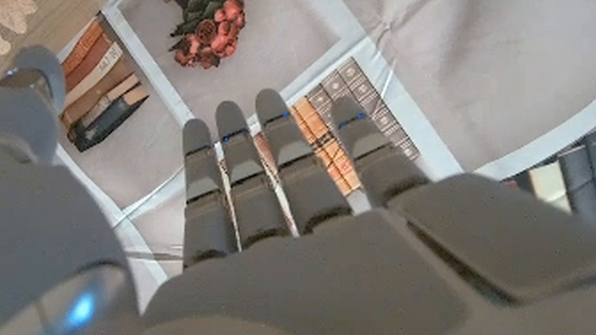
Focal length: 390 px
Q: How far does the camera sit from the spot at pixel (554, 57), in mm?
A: Somewhere near 356 millimetres.
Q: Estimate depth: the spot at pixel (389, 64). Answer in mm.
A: It's roughly 377 millimetres from the lens.
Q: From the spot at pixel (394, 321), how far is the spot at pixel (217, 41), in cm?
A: Estimated: 37.3 centimetres.
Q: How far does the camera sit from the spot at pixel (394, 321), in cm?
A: Roughly 6.0 centimetres from the viewpoint.
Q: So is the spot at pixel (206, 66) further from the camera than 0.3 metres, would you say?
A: Yes
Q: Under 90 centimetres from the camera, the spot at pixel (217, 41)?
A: Yes
